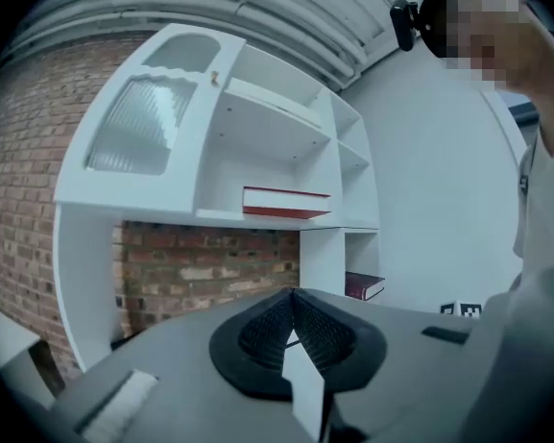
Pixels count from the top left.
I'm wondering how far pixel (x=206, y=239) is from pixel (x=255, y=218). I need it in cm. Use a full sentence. A straight line from pixel (x=255, y=218) to pixel (x=206, y=239) would be 32.2 centimetres long.
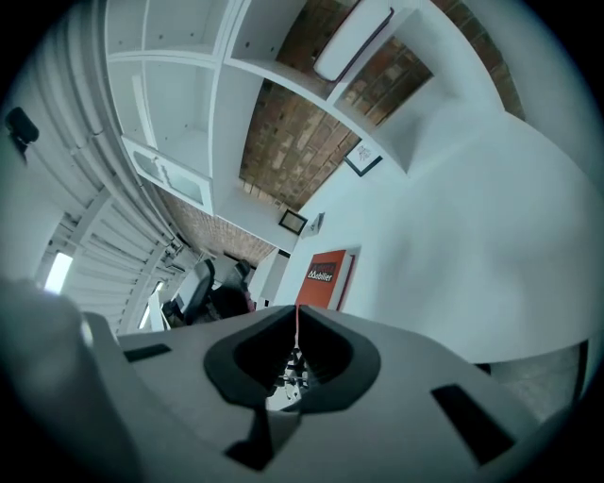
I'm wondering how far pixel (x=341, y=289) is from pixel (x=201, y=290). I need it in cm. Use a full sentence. A straight line from pixel (x=201, y=290) to pixel (x=341, y=289) would be 28.3 centimetres long.
